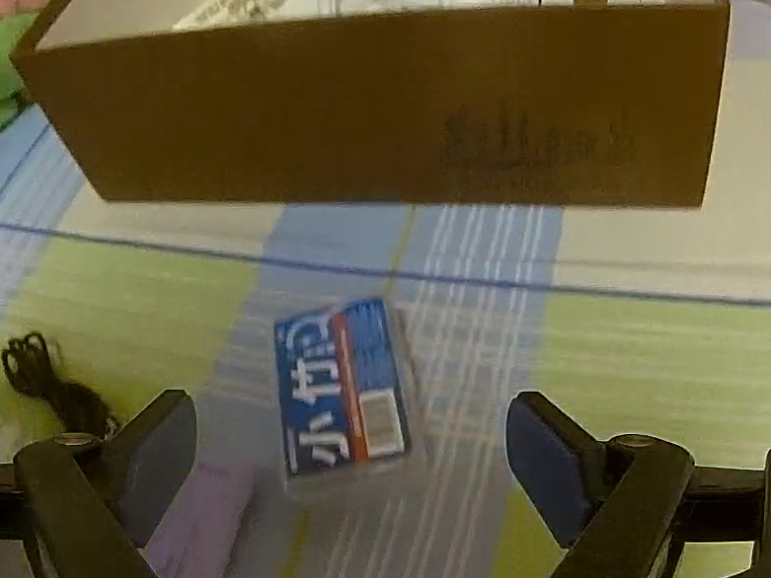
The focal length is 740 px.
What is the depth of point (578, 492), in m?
0.093
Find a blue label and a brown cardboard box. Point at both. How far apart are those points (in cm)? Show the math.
Blue label: at (340, 381), depth ~ 28.4 cm
Brown cardboard box: at (537, 105), depth ~ 30.1 cm
Difference in the image plane ~ 13.9 cm
Depth difference = 30.1 - 28.4 = 1.7 cm
Distance = sqrt(difference in the image plane**2 + depth difference**2) = sqrt(13.9**2 + 1.7**2) = 14.0 cm
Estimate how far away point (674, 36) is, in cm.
25.8
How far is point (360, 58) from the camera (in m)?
0.301
